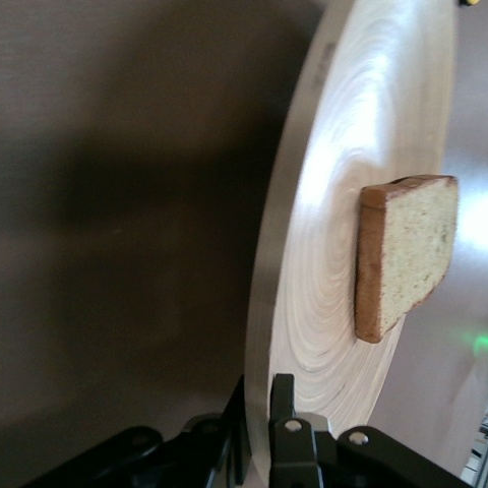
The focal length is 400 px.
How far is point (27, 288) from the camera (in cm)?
13.3
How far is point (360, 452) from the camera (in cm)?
10.3
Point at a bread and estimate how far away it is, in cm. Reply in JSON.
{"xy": [407, 216], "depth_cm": 25.6}
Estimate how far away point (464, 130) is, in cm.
52.5
